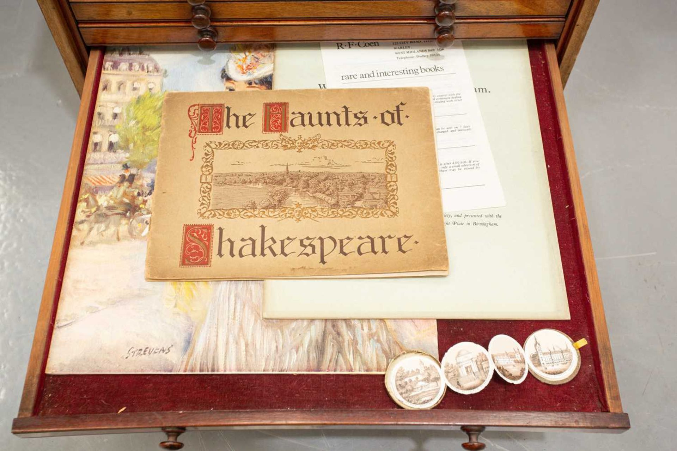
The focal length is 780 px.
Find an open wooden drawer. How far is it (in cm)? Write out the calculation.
Position in the image: (340, 391)
Edges: (27, 377), (601, 306)
Size in the image = √((601 − 27)² + (377 − 306)²) = 578 px
Physical size ≈ 47.8 cm
Depth = focal length × physical size ÷ size in the image = 780 × 47.8 ÷ 578 = 64.5 cm
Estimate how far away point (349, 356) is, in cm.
65.3
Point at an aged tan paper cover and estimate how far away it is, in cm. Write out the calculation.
Position in the image: (296, 186)
Edges: (156, 192), (438, 181)
Size in the image = √((438 − 156)² + (192 − 181)²) = 282 px
Physical size ≈ 25.3 cm
Depth = focal length × physical size ÷ size in the image = 780 × 25.3 ÷ 282 = 70.0 cm
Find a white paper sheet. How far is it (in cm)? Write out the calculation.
Position in the image: (474, 239)
Edges: (401, 315), (526, 47)
Size in the image = √((526 − 401)² + (315 − 47)²) = 296 px
Physical size ≈ 26.2 cm
Depth = focal length × physical size ÷ size in the image = 780 × 26.2 ÷ 296 = 69.0 cm
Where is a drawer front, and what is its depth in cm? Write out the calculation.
Position in the image: (313, 32)
Edges: (83, 32), (560, 29)
Size in the image = √((560 − 83)² + (32 − 29)²) = 477 px
Physical size ≈ 45.7 cm
Depth = focal length × physical size ÷ size in the image = 780 × 45.7 ÷ 477 = 74.7 cm
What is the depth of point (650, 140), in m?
0.90
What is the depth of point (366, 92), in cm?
73.6
